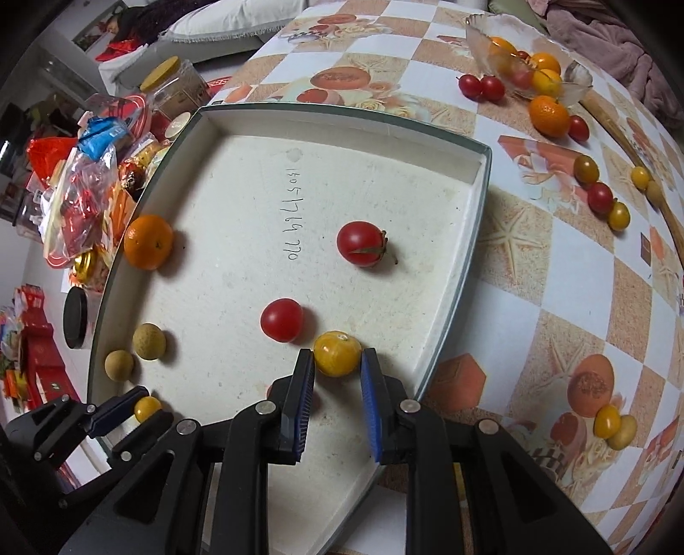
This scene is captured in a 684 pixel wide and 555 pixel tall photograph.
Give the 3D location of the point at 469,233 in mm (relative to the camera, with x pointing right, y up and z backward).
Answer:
(61, 27, -107)

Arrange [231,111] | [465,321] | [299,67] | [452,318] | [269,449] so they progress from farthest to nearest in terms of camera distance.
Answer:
1. [299,67]
2. [231,111]
3. [465,321]
4. [452,318]
5. [269,449]

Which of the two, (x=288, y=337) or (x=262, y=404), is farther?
(x=288, y=337)

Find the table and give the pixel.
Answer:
[534,273]

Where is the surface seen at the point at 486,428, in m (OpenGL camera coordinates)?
(0.047, -0.043, -0.064)

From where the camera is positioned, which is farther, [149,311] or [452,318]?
[149,311]

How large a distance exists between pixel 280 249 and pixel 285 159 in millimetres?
66

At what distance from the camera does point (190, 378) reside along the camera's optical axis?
146 mm

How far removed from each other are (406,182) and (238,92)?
201mm

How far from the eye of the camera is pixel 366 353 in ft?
0.38

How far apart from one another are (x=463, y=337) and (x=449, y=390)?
29mm

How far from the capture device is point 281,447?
6.7 cm

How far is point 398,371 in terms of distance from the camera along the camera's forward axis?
0.408 ft

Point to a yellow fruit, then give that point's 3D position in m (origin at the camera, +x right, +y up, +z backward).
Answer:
[337, 353], at (0.001, -0.027, -0.114)

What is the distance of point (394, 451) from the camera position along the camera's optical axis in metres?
0.07

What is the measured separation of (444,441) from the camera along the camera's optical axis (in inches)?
2.41

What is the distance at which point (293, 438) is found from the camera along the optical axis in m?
0.07

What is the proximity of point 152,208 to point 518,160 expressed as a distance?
0.867 feet

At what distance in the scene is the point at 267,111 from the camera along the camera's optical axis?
141mm
